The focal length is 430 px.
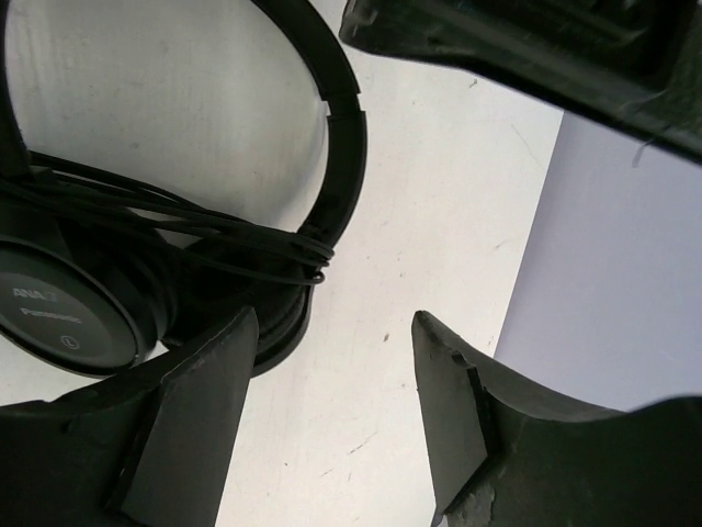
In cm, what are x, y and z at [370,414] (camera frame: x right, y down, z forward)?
(1.7, 12.7, 37.9)

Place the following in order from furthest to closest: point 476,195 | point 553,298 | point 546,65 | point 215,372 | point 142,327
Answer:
point 553,298
point 476,195
point 142,327
point 215,372
point 546,65

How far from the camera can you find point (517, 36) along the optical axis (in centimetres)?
6.6

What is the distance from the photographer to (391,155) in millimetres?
280

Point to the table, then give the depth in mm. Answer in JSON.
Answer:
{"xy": [439, 187], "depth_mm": 328}

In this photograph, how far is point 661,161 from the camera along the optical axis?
384 millimetres

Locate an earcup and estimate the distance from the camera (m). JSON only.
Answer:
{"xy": [66, 313], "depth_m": 0.138}

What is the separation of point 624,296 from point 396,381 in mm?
243

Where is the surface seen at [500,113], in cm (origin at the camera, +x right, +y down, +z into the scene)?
(12.2, -12.8, 35.0)

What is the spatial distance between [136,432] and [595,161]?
470mm

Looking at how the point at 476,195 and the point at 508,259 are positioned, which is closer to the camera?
the point at 476,195

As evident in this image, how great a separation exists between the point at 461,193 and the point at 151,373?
12.07 inches

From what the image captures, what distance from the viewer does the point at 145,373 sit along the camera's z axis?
0.285 ft

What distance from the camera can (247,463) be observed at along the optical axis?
29.3 centimetres

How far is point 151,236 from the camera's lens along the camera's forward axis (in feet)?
0.47

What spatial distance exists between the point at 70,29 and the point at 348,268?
19.1 centimetres

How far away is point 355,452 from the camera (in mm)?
387

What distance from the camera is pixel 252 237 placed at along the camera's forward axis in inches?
6.95

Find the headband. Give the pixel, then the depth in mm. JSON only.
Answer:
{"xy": [342, 143], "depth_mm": 229}

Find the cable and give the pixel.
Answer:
(219, 236)

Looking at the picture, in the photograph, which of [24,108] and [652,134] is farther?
[24,108]
